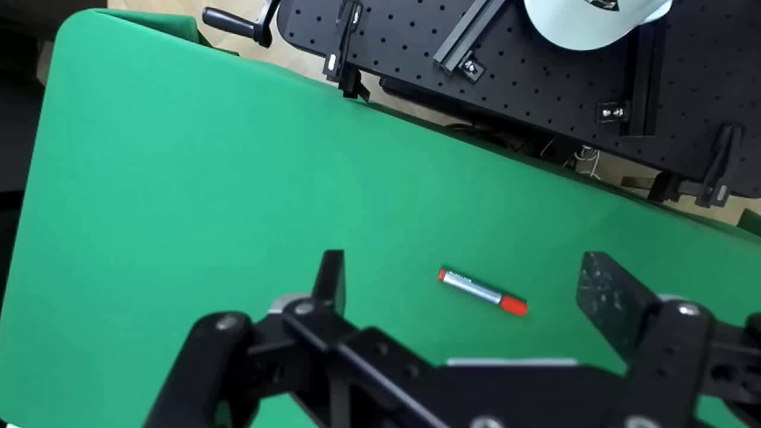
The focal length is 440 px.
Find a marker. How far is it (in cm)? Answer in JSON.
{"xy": [511, 305], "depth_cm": 59.6}
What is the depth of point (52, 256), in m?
0.692
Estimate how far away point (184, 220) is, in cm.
65.5
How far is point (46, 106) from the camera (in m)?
0.656
